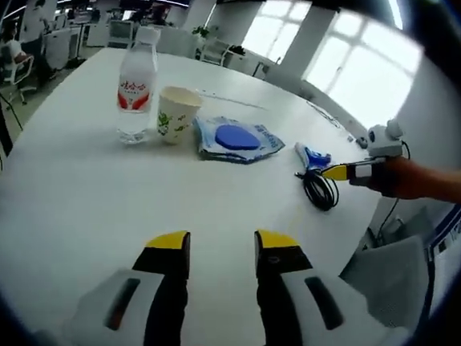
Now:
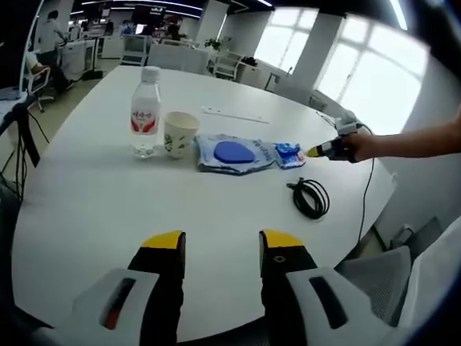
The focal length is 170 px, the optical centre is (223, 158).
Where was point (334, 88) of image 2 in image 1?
[323, 80]
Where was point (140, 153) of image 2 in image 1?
[128, 138]
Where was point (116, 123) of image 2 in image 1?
[100, 104]
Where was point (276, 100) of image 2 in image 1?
[269, 88]
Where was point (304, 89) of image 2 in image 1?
[292, 79]
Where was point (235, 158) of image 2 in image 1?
[239, 144]
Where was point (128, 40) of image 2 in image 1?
[114, 26]
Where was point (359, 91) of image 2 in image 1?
[349, 84]
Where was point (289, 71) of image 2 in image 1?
[277, 61]
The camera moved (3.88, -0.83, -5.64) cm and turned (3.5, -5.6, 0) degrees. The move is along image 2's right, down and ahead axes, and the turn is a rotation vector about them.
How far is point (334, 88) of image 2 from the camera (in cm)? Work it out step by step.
Same point in image 1: (323, 80)
Lens distortion: too large to triangulate
Estimated depth ≈ 220.7 cm
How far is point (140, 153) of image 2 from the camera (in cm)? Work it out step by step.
Same point in image 1: (128, 138)
Lens distortion: too large to triangulate
Estimated depth ≈ 31.0 cm
